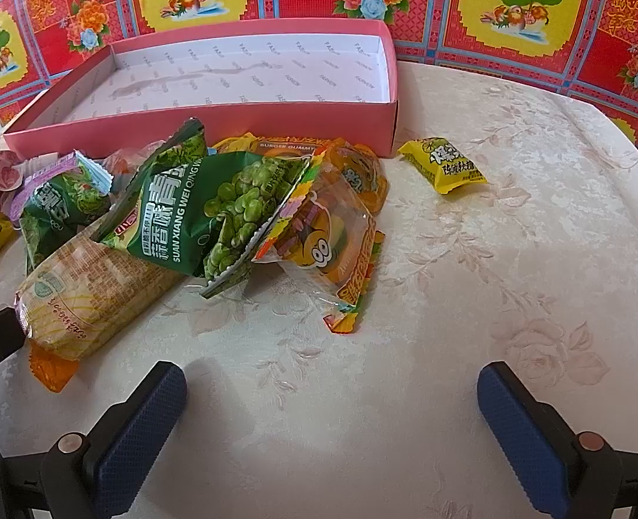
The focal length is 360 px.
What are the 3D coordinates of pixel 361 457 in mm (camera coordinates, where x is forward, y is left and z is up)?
(100, -13, -61)

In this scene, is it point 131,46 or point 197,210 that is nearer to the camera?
point 197,210

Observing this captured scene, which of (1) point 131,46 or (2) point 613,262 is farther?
(1) point 131,46

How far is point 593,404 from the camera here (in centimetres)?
10.0

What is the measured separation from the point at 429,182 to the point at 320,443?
134 mm

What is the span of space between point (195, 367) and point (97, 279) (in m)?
0.050

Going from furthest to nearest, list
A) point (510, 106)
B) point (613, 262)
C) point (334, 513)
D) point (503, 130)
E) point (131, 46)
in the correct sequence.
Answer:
point (131, 46), point (510, 106), point (503, 130), point (613, 262), point (334, 513)

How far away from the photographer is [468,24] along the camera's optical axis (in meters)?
0.251

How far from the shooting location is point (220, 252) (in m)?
0.116

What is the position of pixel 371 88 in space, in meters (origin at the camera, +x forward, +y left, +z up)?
(0.237, -0.037, 0.123)

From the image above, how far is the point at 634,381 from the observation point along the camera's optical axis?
3.98 inches

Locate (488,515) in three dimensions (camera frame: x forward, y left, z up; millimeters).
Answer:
(84, -52, -81)

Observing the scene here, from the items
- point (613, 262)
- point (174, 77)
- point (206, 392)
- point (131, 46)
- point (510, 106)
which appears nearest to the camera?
point (206, 392)

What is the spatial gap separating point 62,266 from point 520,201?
0.707 ft

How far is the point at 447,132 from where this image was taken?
0.682 ft

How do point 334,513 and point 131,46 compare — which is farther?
point 131,46

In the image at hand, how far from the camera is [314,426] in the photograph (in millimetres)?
107

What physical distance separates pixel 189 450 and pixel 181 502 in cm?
1.9

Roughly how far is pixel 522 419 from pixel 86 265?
0.505 ft

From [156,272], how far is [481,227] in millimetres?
142

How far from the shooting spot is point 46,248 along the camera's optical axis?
0.128 metres

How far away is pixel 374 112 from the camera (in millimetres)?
164

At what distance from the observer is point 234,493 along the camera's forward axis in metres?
0.094
